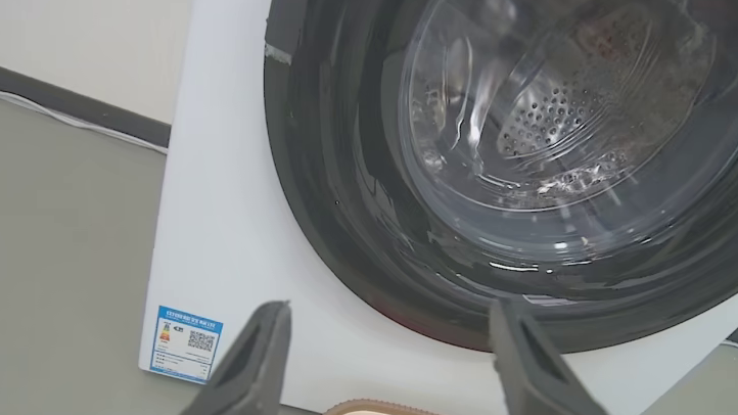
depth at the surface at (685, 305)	0.47 metres
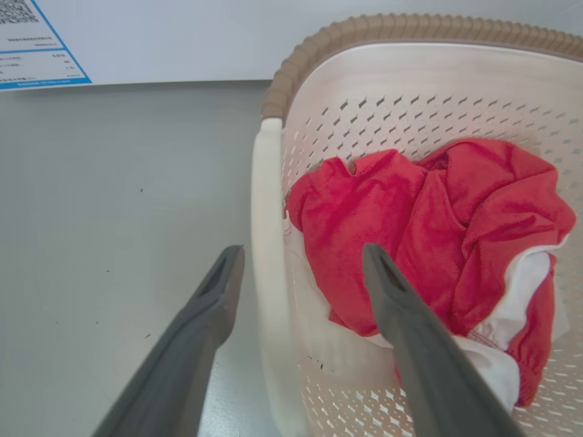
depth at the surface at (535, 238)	0.18 metres
